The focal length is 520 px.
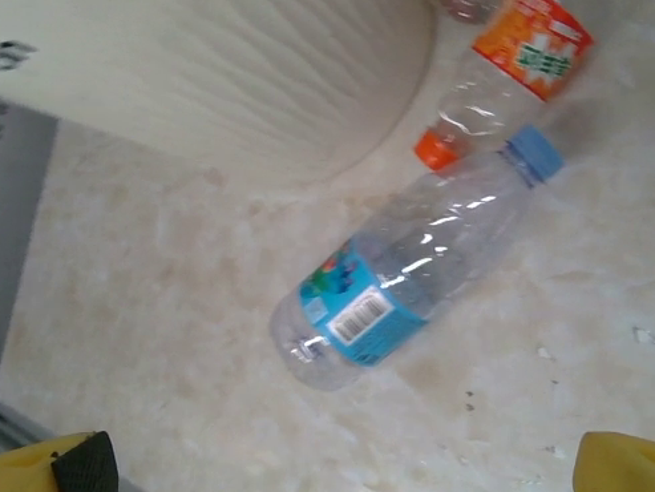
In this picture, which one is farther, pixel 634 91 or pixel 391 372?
pixel 391 372

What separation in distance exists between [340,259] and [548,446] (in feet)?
0.512

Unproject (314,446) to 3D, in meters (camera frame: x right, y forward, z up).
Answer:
(-0.009, 0.369, -0.143)

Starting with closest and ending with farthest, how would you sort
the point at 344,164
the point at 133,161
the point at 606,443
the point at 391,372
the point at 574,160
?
the point at 606,443
the point at 574,160
the point at 391,372
the point at 344,164
the point at 133,161

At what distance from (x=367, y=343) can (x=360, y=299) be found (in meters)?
0.028

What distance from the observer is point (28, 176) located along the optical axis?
70.6 cm

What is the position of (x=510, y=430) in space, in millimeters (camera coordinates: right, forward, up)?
(107, 297, -107)

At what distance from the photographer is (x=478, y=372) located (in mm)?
313

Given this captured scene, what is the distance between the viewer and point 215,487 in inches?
16.25

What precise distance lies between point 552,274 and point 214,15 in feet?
0.743

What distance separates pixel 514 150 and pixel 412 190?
2.54 inches

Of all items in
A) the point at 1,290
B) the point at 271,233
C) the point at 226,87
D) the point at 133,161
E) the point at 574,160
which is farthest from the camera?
the point at 1,290

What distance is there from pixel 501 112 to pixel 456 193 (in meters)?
0.054

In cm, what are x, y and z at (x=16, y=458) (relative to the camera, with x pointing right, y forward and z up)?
(-4.9, 8.1, -3.3)

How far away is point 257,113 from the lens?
12.00 inches

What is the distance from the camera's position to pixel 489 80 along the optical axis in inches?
11.55

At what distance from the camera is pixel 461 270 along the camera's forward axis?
302 millimetres

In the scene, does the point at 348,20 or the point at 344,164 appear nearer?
the point at 348,20

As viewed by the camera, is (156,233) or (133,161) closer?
(156,233)

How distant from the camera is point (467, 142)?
31.8 cm

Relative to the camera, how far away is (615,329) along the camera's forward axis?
0.906 feet

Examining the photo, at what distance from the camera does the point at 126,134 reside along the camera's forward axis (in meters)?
0.313

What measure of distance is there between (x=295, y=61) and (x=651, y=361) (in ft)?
0.805
